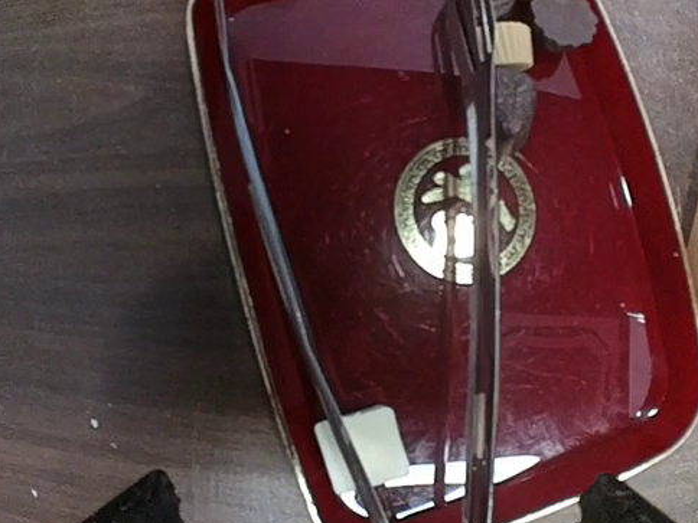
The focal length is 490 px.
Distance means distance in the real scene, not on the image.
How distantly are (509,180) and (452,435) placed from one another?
0.329 feet

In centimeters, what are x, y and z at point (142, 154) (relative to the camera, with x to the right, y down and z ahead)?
(-8.2, -4.2, 17.7)

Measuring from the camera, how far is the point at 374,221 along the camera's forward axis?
176 mm

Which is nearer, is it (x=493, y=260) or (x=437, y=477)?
(x=493, y=260)

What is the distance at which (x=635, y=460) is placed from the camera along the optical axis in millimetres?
160

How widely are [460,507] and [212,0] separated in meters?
0.217

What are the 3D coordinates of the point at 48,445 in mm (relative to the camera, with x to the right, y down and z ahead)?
(-127, 77, 168)

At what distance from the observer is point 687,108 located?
189 mm

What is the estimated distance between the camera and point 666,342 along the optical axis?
0.175 meters

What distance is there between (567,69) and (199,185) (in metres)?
0.159

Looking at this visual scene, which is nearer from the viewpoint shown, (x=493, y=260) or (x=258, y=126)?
(x=493, y=260)

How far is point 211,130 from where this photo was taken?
157 mm

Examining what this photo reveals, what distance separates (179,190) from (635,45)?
0.709ft

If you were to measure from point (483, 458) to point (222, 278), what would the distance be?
4.34 inches

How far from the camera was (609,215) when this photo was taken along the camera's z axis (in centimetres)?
18.0

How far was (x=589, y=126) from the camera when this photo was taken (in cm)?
18.2

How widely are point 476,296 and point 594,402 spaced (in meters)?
0.079

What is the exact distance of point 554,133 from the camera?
0.594 ft

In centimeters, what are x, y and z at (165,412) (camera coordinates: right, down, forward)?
(-7.1, 5.8, 17.2)

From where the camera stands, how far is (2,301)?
17.1 centimetres
